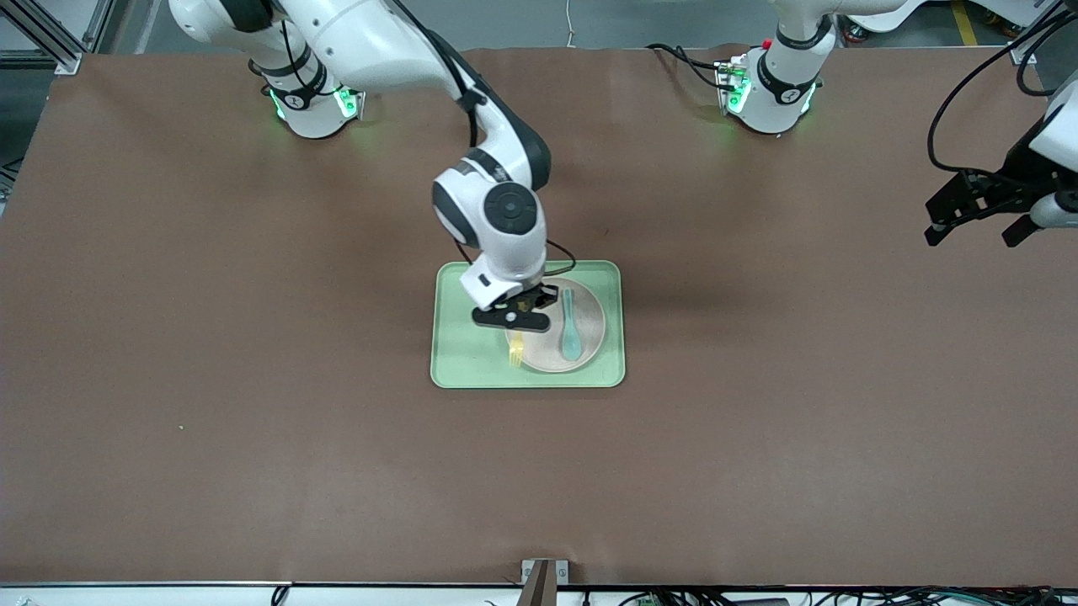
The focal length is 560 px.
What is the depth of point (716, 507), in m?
1.00
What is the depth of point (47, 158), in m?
1.28
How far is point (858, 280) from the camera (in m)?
1.15
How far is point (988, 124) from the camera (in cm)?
128.8
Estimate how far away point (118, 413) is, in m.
1.08
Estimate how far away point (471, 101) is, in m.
0.74
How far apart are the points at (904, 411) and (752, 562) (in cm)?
41.5
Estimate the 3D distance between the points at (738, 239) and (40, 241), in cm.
151.9
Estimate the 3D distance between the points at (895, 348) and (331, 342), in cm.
113.0
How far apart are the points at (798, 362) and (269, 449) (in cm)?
103.7
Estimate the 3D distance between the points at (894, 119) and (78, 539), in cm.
188.3
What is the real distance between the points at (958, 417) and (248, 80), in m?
1.73
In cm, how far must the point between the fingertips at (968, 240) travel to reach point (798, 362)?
47.5
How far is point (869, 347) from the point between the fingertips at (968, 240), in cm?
49.5
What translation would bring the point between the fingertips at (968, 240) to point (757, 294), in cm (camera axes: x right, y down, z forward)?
-5.8, 5.6, 48.8
